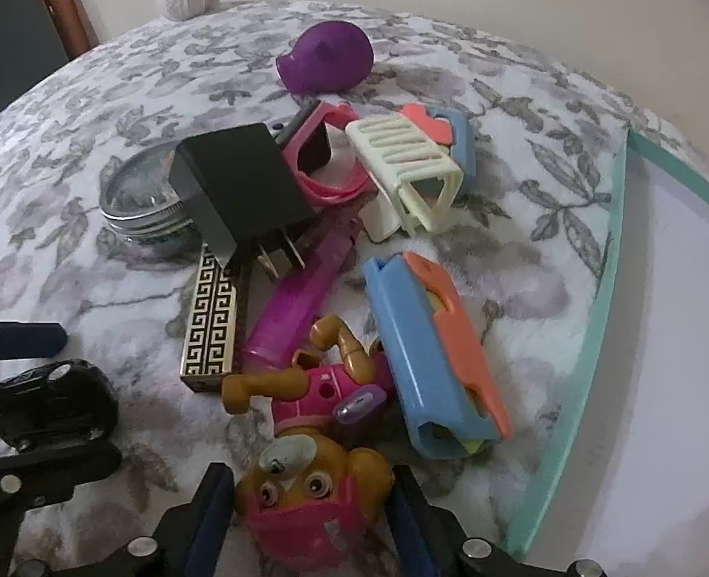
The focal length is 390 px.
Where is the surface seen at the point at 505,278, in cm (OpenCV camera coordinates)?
(6.8, -0.7, 16.8)

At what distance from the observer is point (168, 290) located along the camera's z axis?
6.64 inches

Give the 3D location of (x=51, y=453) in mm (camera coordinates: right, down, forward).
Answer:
(-100, 50, 93)

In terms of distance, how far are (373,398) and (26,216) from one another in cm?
29.6

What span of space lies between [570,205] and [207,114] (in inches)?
10.11

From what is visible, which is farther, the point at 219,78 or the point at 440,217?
the point at 219,78

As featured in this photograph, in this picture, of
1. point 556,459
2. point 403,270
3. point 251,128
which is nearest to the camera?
point 556,459

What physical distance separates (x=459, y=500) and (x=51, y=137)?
0.472m

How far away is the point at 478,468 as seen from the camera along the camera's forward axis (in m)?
0.121

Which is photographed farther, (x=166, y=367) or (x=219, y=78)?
(x=219, y=78)

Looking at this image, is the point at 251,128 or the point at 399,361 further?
the point at 251,128

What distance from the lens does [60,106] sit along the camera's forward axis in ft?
1.212

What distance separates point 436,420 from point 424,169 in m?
0.091

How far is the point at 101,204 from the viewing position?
16.4cm

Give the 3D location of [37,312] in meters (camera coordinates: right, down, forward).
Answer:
(-0.174, 0.004, 0.167)

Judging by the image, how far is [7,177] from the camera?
277 millimetres

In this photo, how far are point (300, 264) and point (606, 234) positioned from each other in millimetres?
168

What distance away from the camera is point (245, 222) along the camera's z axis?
0.135 m

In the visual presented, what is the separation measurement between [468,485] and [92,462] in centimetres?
13.3

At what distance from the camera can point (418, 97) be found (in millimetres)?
268

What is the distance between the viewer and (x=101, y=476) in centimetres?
10.9

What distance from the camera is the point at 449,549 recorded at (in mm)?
69

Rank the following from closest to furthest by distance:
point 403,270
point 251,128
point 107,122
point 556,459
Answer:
point 556,459 < point 403,270 < point 251,128 < point 107,122
